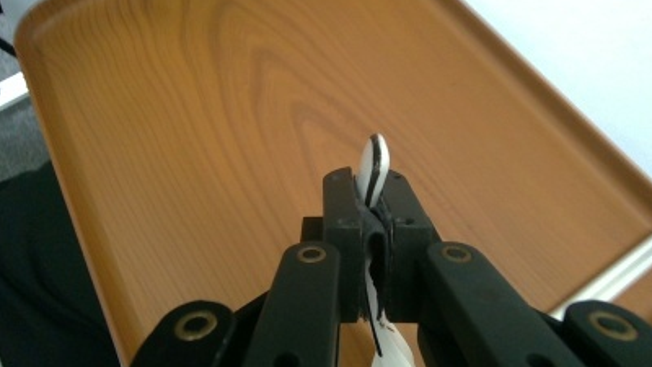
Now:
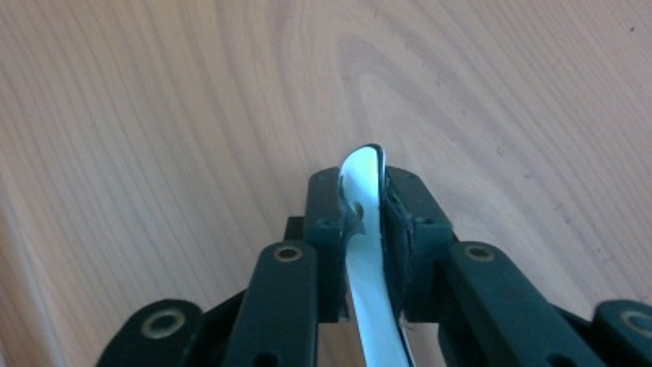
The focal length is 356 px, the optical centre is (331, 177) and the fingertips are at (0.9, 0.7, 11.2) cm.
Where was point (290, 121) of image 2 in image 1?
[266, 153]
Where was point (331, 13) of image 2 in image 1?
[285, 90]
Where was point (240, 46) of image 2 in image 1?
[234, 112]
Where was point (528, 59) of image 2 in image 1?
[398, 105]
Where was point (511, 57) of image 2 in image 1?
[388, 105]
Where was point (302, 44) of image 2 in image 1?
[269, 108]
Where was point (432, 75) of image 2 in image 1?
[344, 118]
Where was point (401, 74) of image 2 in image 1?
[327, 119]
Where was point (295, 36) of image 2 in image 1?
[265, 104]
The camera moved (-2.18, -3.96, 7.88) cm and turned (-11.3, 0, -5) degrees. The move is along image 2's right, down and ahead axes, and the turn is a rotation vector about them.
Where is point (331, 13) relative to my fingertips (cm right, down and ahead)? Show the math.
Same point in image 1: (285, 90)
Lens distortion: small
With the camera's turn undone = (285, 90) rotated by (11.3, 0, 5) degrees = (293, 7)
Disparity in x = 293 − 331 = -38 px
Pixels from centre = 293 − 331 = -38 px
Depth = (focal length × move right − pixels from centre × move ahead) ÷ disparity = (356 × (-2.18) − (-38) × 7.88) ÷ (-38) = (-776.08 − (-299.44)) ÷ (-38) = -476.64 ÷ (-38) = 12.5 cm
Right of the camera = (x − centre x) × depth ÷ focal length = (331 − 331) × 12.5 ÷ 356 = 0.0 cm
Down from the camera = (y − centre y) × depth ÷ focal length = (13 − 177) × 12.5 ÷ 356 = -5.8 cm
From the fingertips = (right, down, depth) − fingertips = (0.0, -5.8, 12.5) − (0.9, 0.7, 11.2) = (-0.9, -6.5, 1.3) cm
If I closed now, would that point be between the fingertips? no
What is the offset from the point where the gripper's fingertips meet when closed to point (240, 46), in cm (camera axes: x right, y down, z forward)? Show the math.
Same point in image 1: (234, 112)
Lens distortion: small
With the camera's turn undone = (234, 112) rotated by (11.3, 0, 5) degrees = (238, 27)
Disparity in y = 27 − 46 = -19 px
Pixels from centre = 27 − 177 = -150 px
Depth = (focal length × move down − pixels from centre × move ahead) ÷ disparity = (356 × (-3.96) − (-150) × 7.88) ÷ (-19) = (-1409.76 − (-1182)) ÷ (-19) = -227.76 ÷ (-19) = 12.0 cm
Right of the camera = (x − centre x) × depth ÷ focal length = (240 − 331) × 12.0 ÷ 356 = -3.1 cm
Down from the camera = (y − centre y) × depth ÷ focal length = (46 − 177) × 12.0 ÷ 356 = -4.4 cm
From the fingertips = (right, down, depth) − fingertips = (-3.1, -4.4, 12.0) − (0.9, 0.7, 11.2) = (-4.0, -5.1, 0.8) cm
If I closed now, would that point be between the fingertips? no
